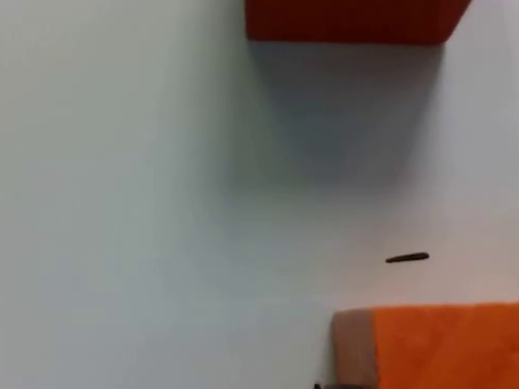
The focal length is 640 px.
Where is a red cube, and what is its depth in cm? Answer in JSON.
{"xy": [410, 17], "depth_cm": 14.2}
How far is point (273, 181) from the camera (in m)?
0.152
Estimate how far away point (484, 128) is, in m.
0.153
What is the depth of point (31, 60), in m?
0.153
